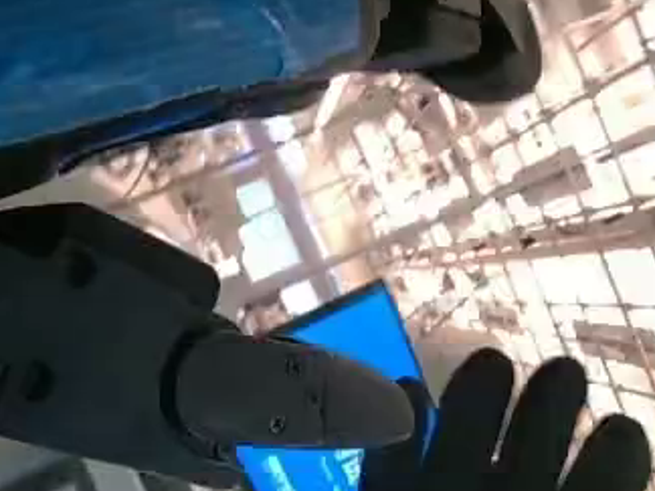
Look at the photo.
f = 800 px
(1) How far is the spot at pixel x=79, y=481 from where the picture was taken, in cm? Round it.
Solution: 103
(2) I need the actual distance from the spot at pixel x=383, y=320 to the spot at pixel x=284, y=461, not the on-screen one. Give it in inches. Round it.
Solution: 10
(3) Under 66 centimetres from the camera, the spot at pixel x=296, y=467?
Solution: nope
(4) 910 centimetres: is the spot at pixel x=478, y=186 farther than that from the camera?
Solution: nope
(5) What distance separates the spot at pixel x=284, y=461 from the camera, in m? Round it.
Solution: 1.12
